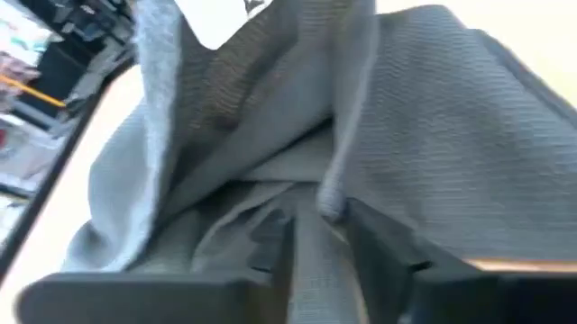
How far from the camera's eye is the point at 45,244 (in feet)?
1.312

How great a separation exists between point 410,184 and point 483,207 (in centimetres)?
3.4

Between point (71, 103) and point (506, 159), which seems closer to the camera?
point (506, 159)

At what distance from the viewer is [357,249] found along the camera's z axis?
92mm

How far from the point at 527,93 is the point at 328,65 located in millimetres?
100

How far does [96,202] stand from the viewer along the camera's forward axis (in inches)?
8.51

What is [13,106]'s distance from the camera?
4.451m

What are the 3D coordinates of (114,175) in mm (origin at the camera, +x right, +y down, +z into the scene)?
(-124, 7, 203)

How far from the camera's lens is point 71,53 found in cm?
486.9

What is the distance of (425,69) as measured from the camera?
16.8cm

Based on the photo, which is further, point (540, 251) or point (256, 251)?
point (540, 251)

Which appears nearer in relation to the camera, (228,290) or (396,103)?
(228,290)

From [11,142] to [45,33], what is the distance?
1.744 meters

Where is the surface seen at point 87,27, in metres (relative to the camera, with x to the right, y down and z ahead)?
(-3.097, -2.101, 4.387)

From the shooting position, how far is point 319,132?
0.186 meters

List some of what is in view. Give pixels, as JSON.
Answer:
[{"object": "towel", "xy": [306, 269]}]

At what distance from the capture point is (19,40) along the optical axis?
14.211 feet

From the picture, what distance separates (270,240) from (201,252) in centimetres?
12.8
